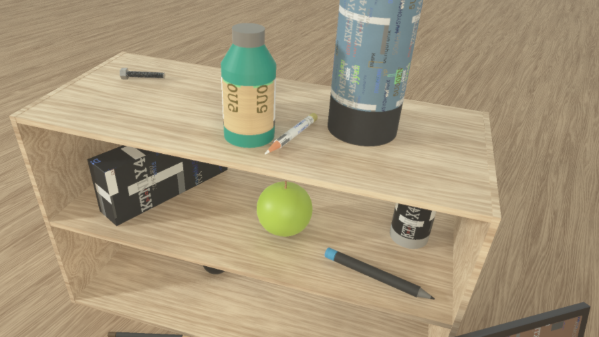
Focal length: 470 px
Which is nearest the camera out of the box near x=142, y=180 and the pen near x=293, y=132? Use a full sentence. Between the pen near x=293, y=132 and the box near x=142, y=180, the nearer to the camera turns out to be the pen.
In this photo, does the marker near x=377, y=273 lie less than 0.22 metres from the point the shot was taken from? Nope.
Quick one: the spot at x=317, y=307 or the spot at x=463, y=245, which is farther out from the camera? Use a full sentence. Of the spot at x=463, y=245 and the spot at x=317, y=307, the one with the larger depth is the spot at x=317, y=307.
